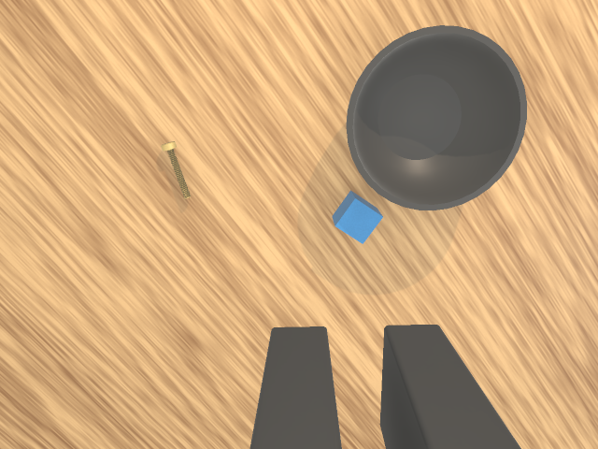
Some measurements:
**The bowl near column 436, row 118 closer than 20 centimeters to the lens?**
no

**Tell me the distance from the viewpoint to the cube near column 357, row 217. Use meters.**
around 0.244 meters

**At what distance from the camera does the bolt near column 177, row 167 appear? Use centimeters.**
around 24.7 centimeters

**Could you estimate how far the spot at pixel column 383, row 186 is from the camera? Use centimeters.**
around 23.1 centimeters

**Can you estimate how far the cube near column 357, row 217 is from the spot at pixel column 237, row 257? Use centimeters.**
around 7.4 centimeters

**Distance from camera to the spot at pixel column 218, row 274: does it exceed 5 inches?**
yes

